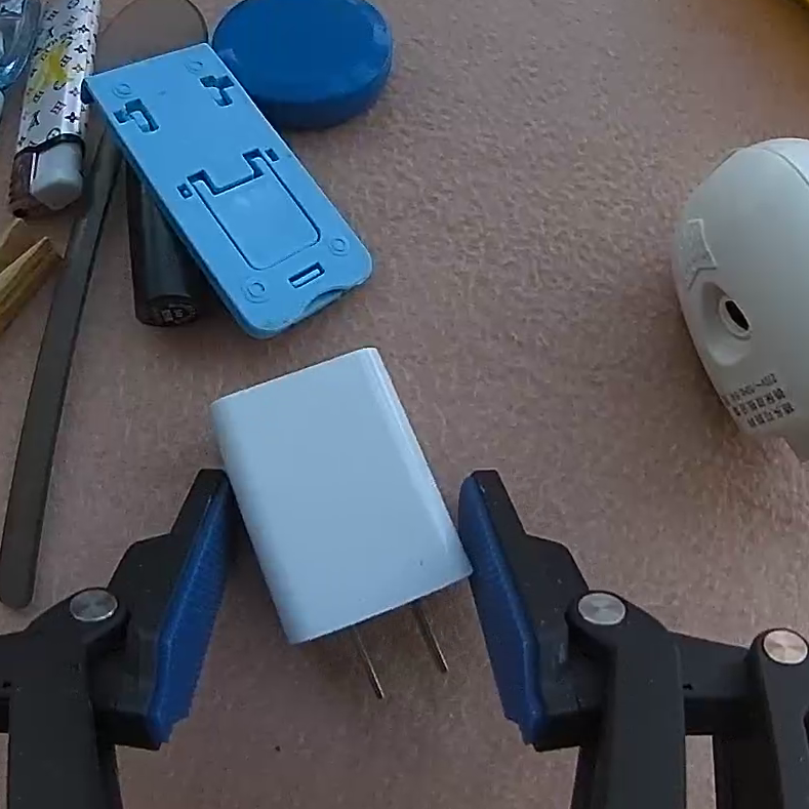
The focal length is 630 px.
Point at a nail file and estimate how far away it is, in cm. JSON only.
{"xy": [62, 361], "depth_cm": 13.3}
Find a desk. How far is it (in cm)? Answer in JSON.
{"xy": [650, 534], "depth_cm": 12.7}
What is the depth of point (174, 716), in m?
0.07
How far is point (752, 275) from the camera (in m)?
0.11
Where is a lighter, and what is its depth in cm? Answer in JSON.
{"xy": [62, 94], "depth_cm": 14.7}
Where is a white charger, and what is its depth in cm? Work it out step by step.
Pixel: (338, 499)
Edges: (294, 372), (383, 616)
Apparent span = √((383 - 294)² + (616 - 372)²) = 260 px
Real span ≈ 4.7 cm
Distance = focal length · real span / apparent span = 630 · 4.7 / 260 = 11.4 cm
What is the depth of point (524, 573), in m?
0.09
